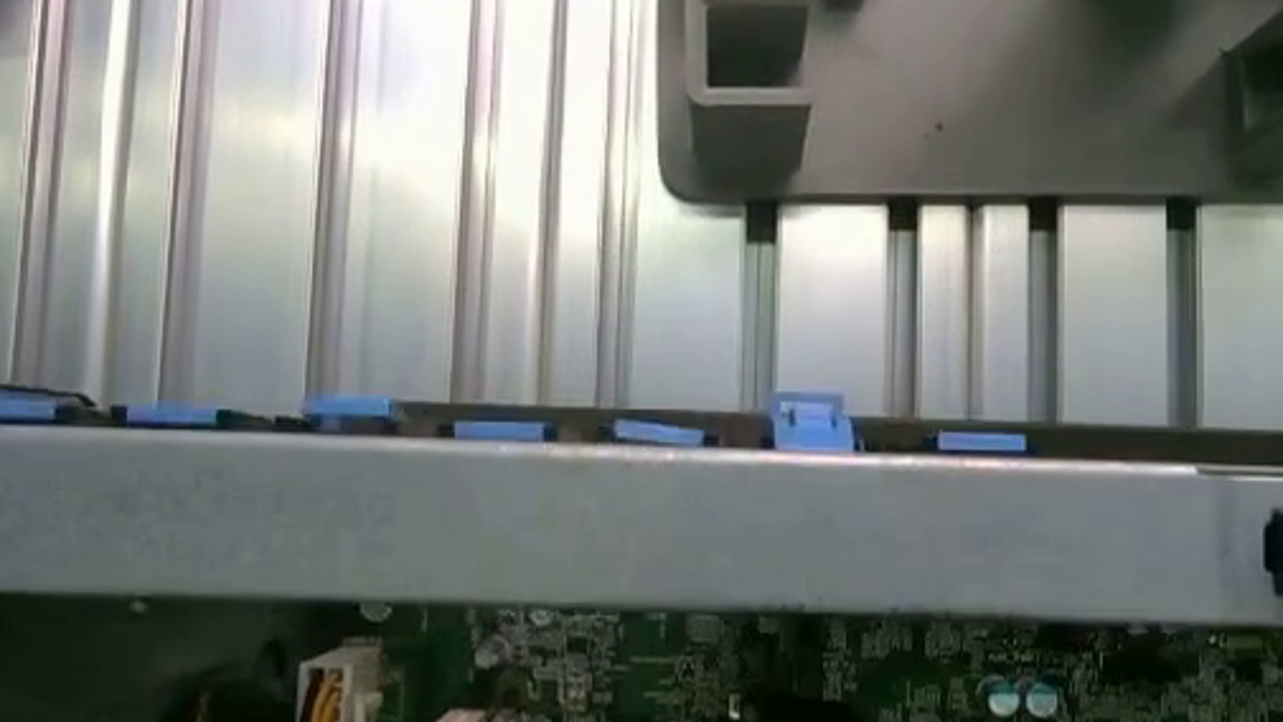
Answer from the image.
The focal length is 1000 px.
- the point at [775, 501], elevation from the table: 6.7 inches
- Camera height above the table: 10.8 inches
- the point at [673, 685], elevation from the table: 0.8 inches
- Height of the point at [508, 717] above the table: 1.2 inches
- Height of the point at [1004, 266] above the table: 0.0 inches
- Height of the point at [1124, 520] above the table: 6.7 inches
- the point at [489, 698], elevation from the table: 0.8 inches
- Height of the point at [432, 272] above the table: 0.0 inches
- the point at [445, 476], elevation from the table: 6.7 inches
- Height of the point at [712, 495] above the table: 6.7 inches
